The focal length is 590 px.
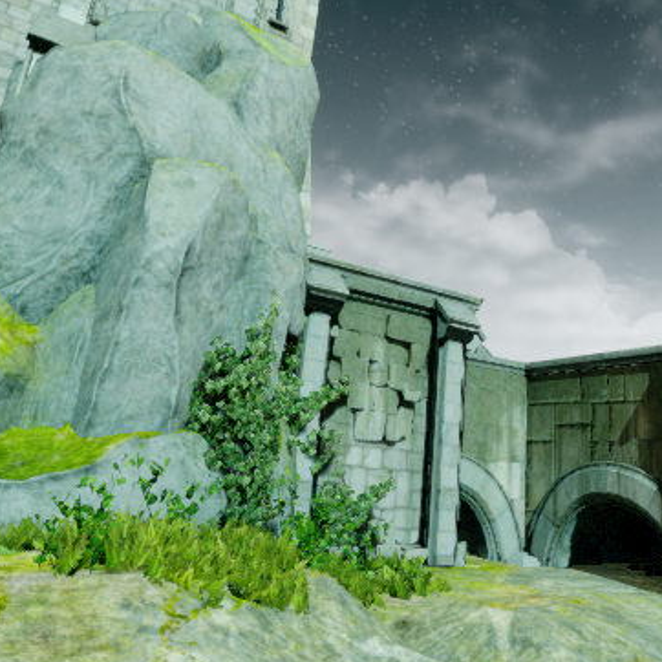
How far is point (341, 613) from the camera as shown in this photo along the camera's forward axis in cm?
650

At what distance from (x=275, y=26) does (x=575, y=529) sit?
13.7 metres

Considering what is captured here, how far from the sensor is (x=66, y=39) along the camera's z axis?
425 inches

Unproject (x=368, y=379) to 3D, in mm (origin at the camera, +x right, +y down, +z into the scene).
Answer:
(884, 1001, 12710)

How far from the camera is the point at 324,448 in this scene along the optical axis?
11.9 metres

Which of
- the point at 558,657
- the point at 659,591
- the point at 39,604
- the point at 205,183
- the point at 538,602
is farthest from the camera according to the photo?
the point at 659,591

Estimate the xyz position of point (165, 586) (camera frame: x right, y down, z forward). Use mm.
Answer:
(-1373, 2168, 5438)

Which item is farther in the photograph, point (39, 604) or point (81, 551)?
point (81, 551)

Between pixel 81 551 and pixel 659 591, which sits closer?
pixel 81 551

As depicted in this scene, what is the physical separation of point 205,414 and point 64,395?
1890mm

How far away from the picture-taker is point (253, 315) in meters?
9.70

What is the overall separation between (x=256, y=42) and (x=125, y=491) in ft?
29.6

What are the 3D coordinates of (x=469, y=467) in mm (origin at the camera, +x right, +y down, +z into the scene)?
(3343, 3183, 13816)

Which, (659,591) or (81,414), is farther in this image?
(659,591)

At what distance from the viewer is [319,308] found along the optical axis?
11934 mm

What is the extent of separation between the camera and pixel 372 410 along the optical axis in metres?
12.6

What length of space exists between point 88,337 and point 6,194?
9.47 ft

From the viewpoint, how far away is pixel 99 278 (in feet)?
30.5

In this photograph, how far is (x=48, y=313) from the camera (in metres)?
9.49

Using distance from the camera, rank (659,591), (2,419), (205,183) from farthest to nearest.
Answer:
1. (659,591)
2. (205,183)
3. (2,419)

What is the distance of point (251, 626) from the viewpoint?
5.50 meters

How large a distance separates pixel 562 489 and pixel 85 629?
1142 cm

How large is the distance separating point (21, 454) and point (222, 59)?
27.2 ft
